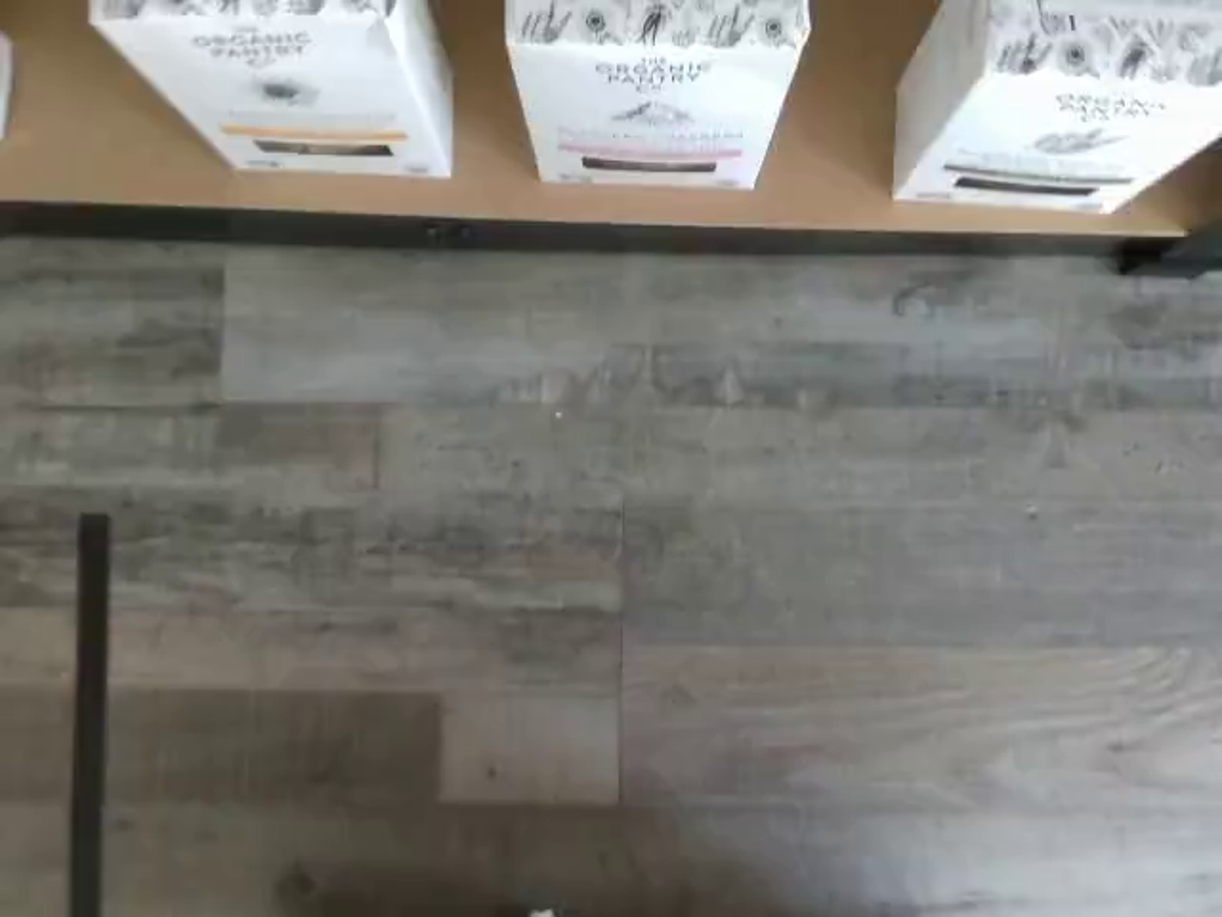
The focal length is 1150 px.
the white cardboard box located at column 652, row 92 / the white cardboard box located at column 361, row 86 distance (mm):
133
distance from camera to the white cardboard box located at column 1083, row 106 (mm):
490
